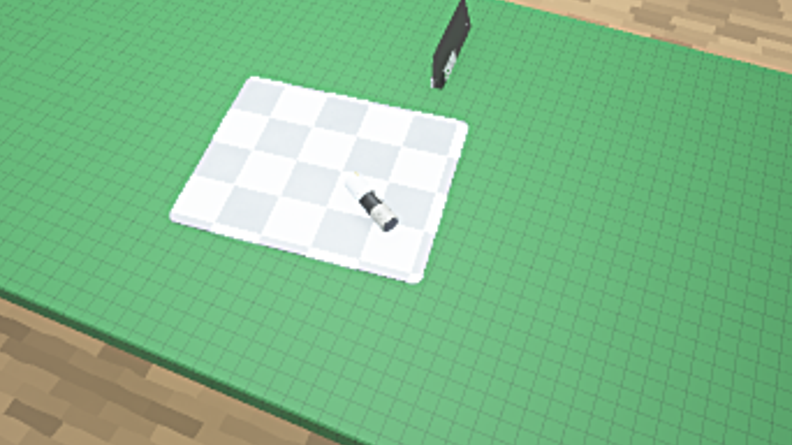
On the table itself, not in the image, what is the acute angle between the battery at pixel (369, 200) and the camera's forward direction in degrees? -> around 37°
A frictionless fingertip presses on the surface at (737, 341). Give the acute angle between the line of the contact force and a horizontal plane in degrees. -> around 90°
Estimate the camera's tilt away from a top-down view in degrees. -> around 36°
